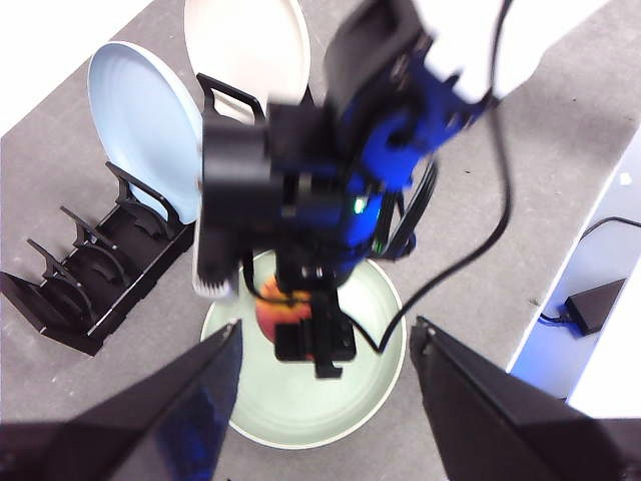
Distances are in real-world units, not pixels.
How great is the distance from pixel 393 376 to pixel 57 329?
1.073ft

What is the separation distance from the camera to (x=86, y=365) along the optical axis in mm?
491

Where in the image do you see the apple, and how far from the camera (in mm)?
(275,306), 351 mm

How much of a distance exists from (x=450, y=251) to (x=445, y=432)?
0.376m

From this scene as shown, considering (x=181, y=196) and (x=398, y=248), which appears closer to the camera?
(x=398, y=248)

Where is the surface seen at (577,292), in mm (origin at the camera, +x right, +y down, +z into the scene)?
(611, 125, 1120)

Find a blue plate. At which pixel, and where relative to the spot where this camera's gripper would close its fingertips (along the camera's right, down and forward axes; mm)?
[140,120], offset (-212, -164, 386)

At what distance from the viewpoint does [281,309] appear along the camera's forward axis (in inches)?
13.66

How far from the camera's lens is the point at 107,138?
1.786ft

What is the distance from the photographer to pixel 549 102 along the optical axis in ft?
1.743

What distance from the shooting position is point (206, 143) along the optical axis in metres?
0.211

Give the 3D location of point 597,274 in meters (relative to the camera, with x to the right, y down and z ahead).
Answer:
(0.671, 0.082, 1.139)

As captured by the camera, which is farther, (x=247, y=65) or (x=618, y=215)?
(x=618, y=215)

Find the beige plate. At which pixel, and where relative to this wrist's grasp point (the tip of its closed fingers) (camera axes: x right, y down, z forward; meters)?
(245, 45), offset (-0.100, -0.265, 0.424)

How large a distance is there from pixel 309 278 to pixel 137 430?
0.215m

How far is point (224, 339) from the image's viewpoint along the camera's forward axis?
11.4 centimetres

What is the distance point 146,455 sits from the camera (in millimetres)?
77

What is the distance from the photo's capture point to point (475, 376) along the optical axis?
0.094 m

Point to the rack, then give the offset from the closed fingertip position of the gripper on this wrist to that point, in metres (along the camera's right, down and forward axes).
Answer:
[90,281], offset (-0.270, 0.019, 0.389)

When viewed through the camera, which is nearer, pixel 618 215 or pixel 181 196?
pixel 181 196

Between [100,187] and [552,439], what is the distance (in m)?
0.655
